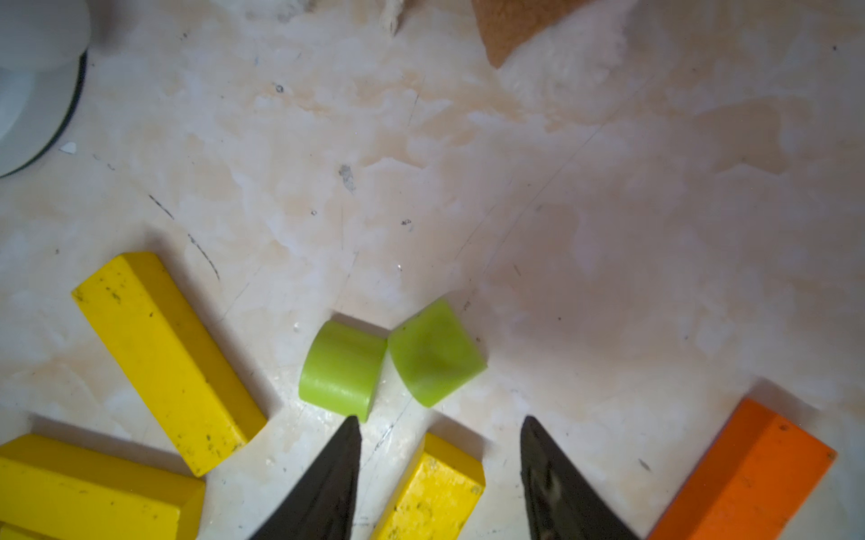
Prompt: Toward which side of the frame must the lime-green block seen at (x=437, y=357) be moved to get to the orange block seen at (x=755, y=477)? Say left or right.
Response: Right.

Prompt: Down or up — which way should the gripper shift in the frame to retreat from the orange block seen at (x=755, y=477)?
Response: Up.

Prompt: Given the lime-green block seen at (x=437, y=357), is the orange block seen at (x=755, y=477) down or up from it in the picture?
Response: Down.

